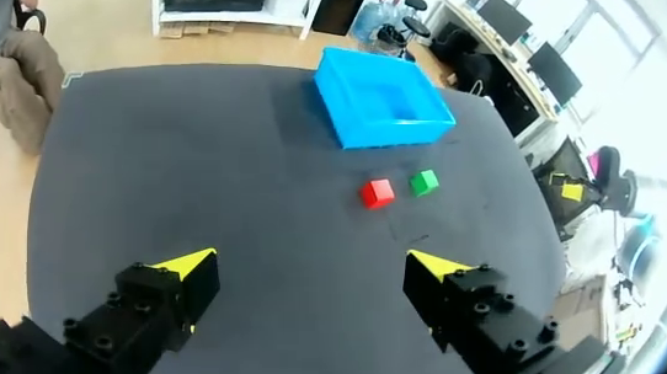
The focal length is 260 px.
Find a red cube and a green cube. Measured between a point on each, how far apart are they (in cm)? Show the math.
Red cube: at (377, 193), depth ≈ 33.1 cm
Green cube: at (426, 181), depth ≈ 37.5 cm
Offset in the image plane ≈ 9.3 cm
Depth offset = 37.5 − 33.1 = 4.4 cm
Distance = √(offset in the image plane² + depth offset²) = √(9.3² + 4.4²) = 10.3 cm
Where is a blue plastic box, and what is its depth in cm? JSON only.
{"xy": [382, 101], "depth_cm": 48.4}
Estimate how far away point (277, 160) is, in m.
0.340
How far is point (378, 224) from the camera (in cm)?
33.8
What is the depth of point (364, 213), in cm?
34.0
